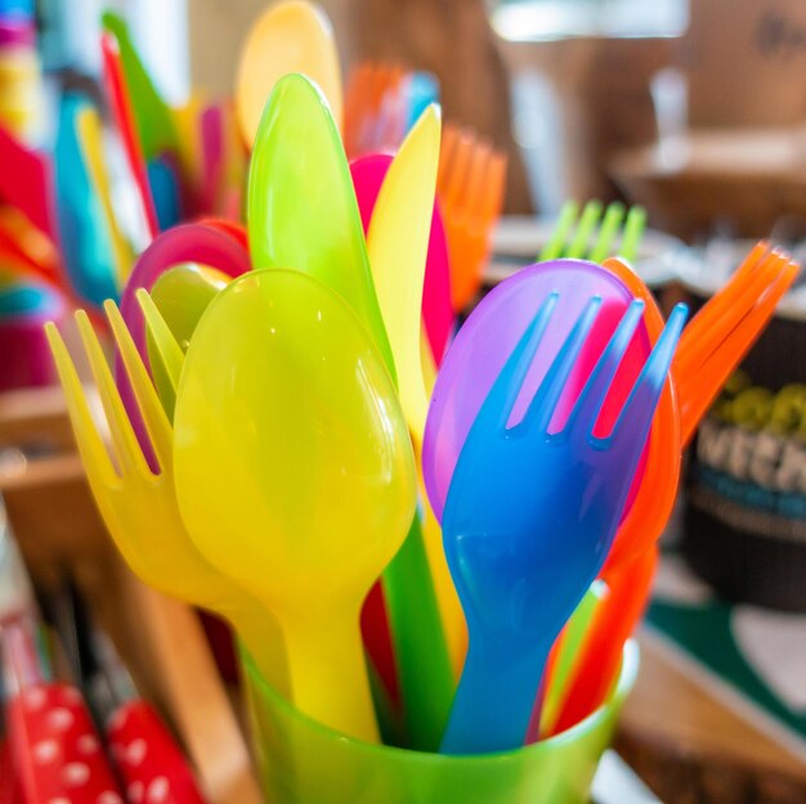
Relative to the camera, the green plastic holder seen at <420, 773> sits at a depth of 0.237 m.
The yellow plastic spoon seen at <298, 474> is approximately 0.037 m in width.
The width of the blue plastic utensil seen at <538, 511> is 0.027 m.
